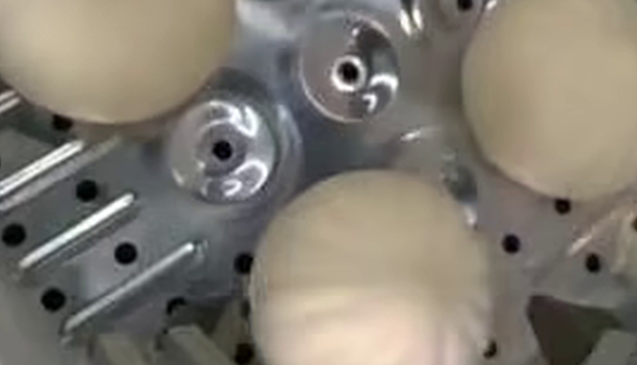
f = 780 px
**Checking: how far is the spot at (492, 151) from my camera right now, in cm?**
25.8

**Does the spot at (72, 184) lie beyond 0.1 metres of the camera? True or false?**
true

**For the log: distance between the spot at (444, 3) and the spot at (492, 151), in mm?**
54

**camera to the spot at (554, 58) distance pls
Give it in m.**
0.238

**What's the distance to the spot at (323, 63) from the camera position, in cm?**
25.8

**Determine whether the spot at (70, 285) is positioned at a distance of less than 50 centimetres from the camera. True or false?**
true

